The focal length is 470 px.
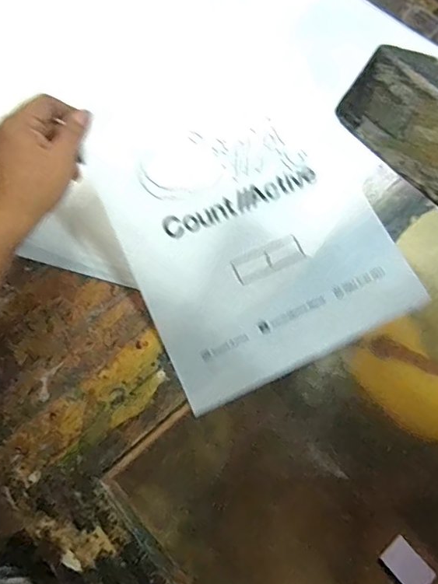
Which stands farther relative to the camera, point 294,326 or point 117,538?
point 294,326

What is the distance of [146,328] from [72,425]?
0.372ft

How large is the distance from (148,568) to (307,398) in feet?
0.666

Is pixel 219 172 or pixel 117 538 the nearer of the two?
pixel 117 538

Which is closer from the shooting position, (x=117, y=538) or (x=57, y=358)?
(x=117, y=538)

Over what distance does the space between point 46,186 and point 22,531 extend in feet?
1.006

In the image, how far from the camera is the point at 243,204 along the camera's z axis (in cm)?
50.9

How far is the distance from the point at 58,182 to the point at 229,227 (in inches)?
6.83

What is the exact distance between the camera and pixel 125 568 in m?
0.420

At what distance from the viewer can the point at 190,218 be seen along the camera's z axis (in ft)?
1.630

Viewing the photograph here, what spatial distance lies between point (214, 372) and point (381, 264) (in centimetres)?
21.0

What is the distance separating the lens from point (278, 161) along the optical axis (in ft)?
1.707

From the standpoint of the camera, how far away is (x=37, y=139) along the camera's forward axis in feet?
1.435

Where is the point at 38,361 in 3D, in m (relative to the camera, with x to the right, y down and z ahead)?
(-0.178, 0.069, 0.485)

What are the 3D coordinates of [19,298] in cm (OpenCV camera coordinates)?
(-20.7, 0.7, 50.9)

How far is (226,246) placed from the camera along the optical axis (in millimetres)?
502

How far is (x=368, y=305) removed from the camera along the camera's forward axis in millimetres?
479

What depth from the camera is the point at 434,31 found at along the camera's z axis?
620 mm

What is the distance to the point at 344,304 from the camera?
483 millimetres

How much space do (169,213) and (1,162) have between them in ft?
0.514

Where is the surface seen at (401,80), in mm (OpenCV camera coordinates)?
(62, -72, 155)
